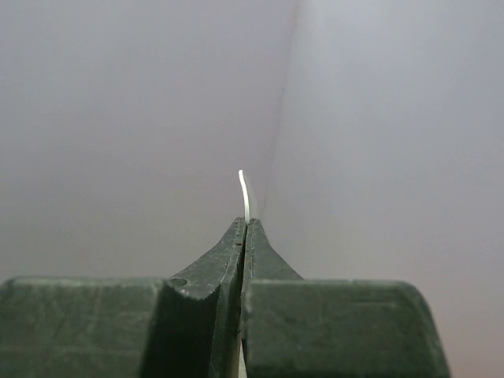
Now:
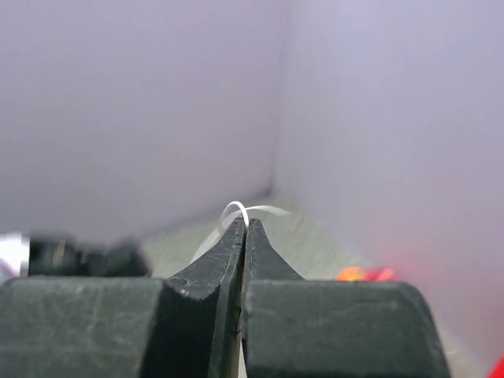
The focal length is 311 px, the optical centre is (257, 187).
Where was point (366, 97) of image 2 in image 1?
[349, 180]
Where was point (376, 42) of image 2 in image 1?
[358, 136]
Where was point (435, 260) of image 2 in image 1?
hidden
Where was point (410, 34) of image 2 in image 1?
[387, 134]
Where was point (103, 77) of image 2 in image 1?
[111, 151]
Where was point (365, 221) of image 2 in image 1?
hidden
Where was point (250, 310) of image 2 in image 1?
on the gripper
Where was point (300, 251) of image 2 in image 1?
hidden
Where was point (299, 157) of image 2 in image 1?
[285, 225]
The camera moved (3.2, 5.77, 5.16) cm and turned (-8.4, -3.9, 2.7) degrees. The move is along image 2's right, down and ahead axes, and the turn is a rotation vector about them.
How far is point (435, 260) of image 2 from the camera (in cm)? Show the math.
In image 1: hidden, so can't triangulate
Estimated depth ≈ 64.6 cm
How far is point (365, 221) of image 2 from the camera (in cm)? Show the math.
In image 1: hidden, so can't triangulate
Estimated depth ≈ 78.0 cm
